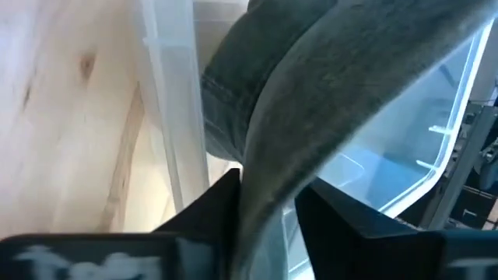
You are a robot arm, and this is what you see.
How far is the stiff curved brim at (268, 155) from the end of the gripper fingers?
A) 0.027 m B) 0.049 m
A)
